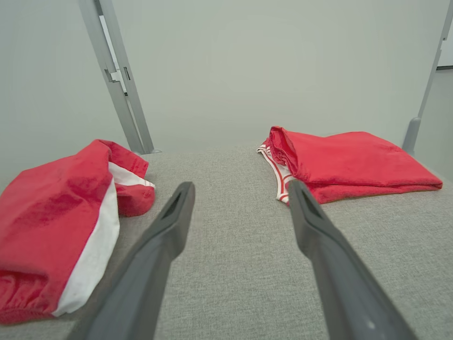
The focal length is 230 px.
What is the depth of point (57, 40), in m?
0.609
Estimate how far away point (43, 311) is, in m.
0.177
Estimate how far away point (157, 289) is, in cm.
6.7
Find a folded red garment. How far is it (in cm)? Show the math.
Location: (345, 162)
Edge pixels: (277, 163), (432, 173)
Span in pixels = sqrt((432 - 277)**2 + (173 - 163)**2) = 155 px
Actual span ~ 21.0 cm
Depth = focal length * actual span / span in pixels = 230 * 21.0 / 155 = 31.2 cm
